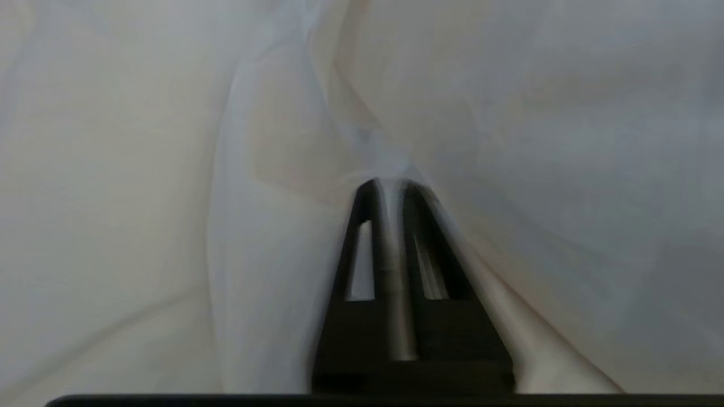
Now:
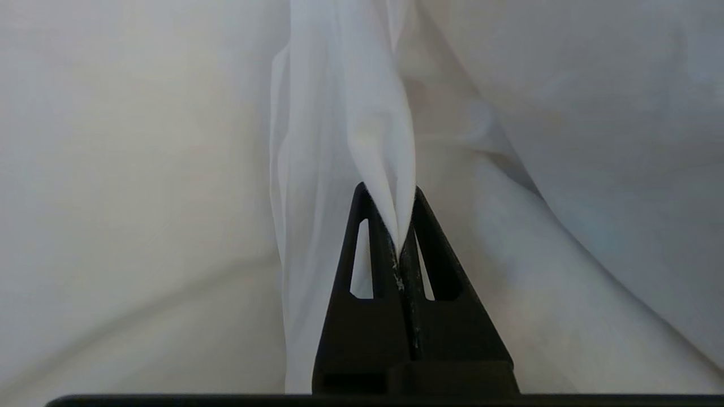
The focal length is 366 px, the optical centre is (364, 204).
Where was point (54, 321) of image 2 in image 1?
[73, 317]
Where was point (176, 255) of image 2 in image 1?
[169, 266]
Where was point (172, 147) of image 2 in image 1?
[169, 180]
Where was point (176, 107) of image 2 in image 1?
[173, 148]
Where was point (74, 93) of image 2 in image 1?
[94, 139]
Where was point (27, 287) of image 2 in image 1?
[53, 290]
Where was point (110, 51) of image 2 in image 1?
[122, 106]
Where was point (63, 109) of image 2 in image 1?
[84, 152]
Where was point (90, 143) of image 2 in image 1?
[104, 178]
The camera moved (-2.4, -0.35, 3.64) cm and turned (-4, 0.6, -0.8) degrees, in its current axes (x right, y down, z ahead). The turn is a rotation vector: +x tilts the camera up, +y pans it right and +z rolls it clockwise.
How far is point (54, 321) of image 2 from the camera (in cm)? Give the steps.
In image 1: (73, 317)
Lens distortion: small
Without the rotation = (73, 317) rotated by (4, -0.6, 0.8) degrees = (71, 286)
Parallax in y = 286 - 321 = -35 px
Pixels from centre = 286 - 204 = 82 px
Depth = (focal length · move down - pixels from centre · move ahead) / parallax = (366 · (-0.35) - 82 · 3.64) / (-35) = (-128.1 - 298.48) / (-35) = -426.58 / (-35) = 12.2 cm
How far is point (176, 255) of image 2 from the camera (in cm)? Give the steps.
In image 1: (169, 266)
Lens distortion: small
Without the rotation = (169, 266) rotated by (4, -0.6, 0.8) degrees = (165, 238)
Parallax in y = 238 - 255 = -17 px
Pixels from centre = 238 - 204 = 34 px
Depth = (focal length · move down - pixels from centre · move ahead) / parallax = (366 · (-0.35) - 34 · 3.64) / (-17) = (-128.1 - 123.76) / (-17) = -251.86 / (-17) = 14.8 cm
